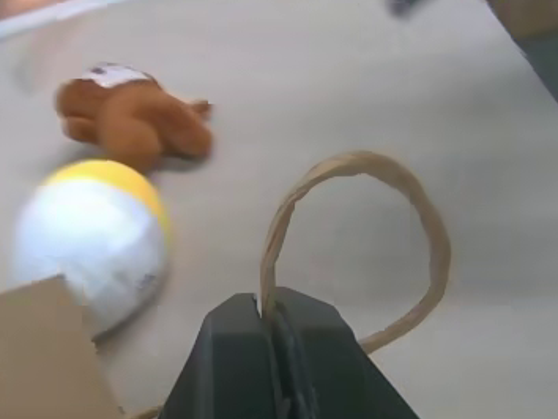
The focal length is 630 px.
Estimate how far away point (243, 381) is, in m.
0.069
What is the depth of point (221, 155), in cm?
33.6
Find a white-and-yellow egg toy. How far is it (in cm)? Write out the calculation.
Location: (93, 229)
Opposite edges: (32, 198), (161, 283)
Size in pixels = sqrt((161 - 32)^2 + (283 - 198)^2) = 154 px
True size: about 6.1 cm
Depth = focal length * true size / size in pixels = 630 * 6.1 / 154 = 25.0 cm
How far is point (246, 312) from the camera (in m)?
0.087
